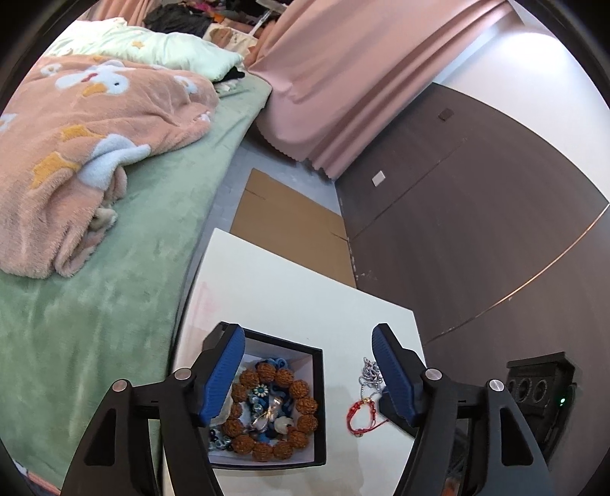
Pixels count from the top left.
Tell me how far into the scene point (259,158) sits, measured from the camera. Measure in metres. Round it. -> Roughly 1.38 m from the viewpoint.
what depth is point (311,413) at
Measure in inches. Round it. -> Close to 7 in.
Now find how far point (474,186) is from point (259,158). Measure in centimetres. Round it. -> About 123 cm.
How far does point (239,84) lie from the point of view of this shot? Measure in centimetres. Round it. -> Depth: 72 cm.
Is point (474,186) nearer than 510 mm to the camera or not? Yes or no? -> No.
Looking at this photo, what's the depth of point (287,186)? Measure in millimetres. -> Approximately 1385 mm.
